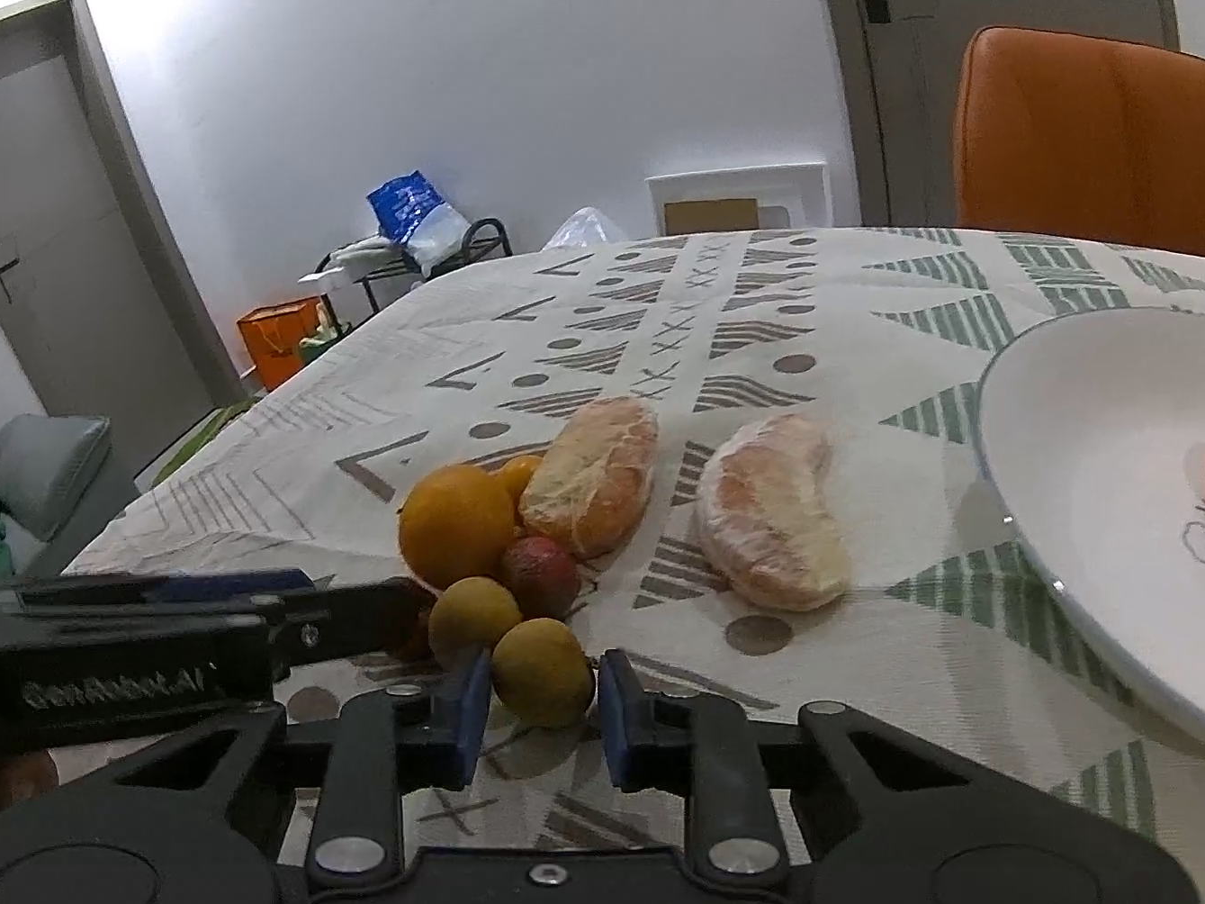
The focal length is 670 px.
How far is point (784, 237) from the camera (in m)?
0.42
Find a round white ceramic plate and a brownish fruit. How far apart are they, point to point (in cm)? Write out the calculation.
Round white ceramic plate: at (1101, 411), depth ~ 17.3 cm
Brownish fruit: at (536, 571), depth ~ 19.1 cm
Offset in the image plane ~ 20.2 cm
Depth offset = 19.1 - 17.3 = 1.8 cm
Straight-line distance = sqrt(offset in the image plane**2 + depth offset**2) = sqrt(20.2**2 + 1.8**2) = 20.3 cm
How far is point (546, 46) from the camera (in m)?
1.43
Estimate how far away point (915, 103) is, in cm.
114.9
